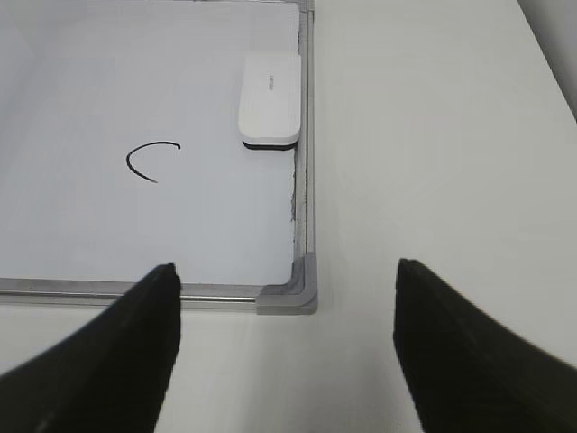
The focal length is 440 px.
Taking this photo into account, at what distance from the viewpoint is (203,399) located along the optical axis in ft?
1.016

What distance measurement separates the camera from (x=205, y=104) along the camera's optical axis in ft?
1.605

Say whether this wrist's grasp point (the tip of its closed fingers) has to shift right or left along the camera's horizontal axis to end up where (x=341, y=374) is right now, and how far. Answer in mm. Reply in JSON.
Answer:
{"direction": "right", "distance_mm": 38}

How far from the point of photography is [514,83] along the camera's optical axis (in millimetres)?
514

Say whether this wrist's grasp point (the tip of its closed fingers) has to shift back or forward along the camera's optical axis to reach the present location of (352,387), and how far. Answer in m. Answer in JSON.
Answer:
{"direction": "forward", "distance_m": 0.193}

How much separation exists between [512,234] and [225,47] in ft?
1.275

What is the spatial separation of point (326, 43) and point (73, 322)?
42.1 centimetres

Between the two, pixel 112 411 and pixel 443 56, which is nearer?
pixel 112 411

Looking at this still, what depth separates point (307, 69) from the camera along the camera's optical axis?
1.723 ft

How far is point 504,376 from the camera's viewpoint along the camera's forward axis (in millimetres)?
70

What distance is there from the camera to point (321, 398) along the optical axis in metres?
0.310

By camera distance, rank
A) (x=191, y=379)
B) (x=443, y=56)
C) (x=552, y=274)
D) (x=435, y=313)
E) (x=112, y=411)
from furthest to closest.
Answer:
(x=443, y=56) > (x=552, y=274) > (x=191, y=379) > (x=435, y=313) > (x=112, y=411)

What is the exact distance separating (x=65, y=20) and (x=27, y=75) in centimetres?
11.5

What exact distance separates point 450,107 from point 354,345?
292 mm

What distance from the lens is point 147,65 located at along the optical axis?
1.739ft

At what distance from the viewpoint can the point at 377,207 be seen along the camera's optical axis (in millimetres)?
408

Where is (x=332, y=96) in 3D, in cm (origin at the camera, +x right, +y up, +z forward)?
(4.7, 11.6, 50.0)

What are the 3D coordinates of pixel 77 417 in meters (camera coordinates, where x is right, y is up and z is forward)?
(-0.029, -0.030, 0.061)

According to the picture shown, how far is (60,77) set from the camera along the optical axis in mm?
516

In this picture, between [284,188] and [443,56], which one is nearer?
[284,188]

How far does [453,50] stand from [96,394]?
0.578m

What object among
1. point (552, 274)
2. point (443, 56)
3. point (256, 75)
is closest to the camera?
point (552, 274)

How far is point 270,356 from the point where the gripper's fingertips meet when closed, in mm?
225

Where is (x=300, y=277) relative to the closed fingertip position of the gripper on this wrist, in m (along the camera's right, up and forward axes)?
(0.009, -0.036, 0.232)

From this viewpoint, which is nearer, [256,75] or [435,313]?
[435,313]

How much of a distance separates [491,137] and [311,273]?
253 millimetres

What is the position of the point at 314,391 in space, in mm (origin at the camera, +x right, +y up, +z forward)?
(17, -134, 313)
